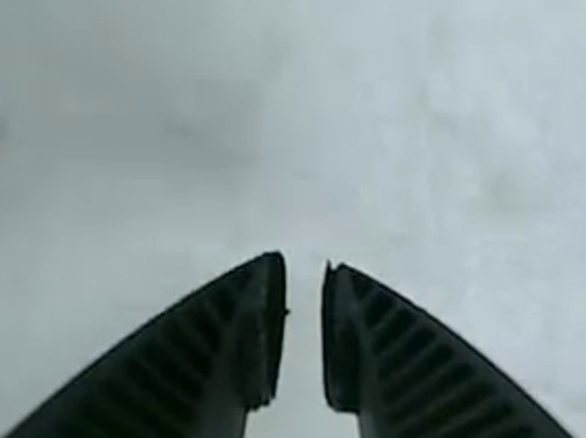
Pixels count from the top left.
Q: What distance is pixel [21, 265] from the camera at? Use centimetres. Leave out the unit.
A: 17.2
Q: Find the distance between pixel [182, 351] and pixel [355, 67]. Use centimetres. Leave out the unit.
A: 6.5
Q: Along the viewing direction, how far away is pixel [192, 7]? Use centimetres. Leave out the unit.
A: 15.3
